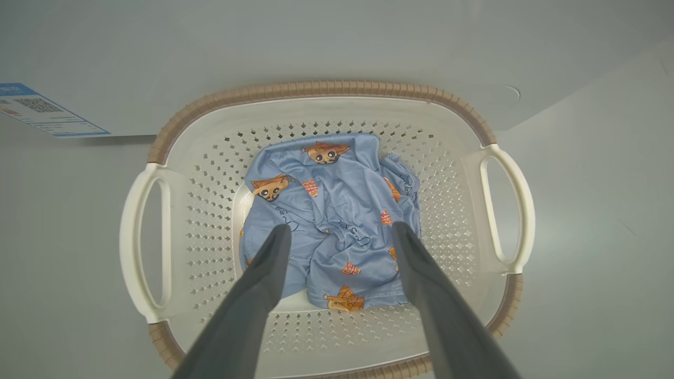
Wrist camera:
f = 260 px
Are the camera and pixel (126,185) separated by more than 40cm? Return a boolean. False
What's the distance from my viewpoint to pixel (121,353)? Around 22.9cm
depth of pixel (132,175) Around 25.4cm
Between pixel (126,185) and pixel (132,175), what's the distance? Around 1.2cm
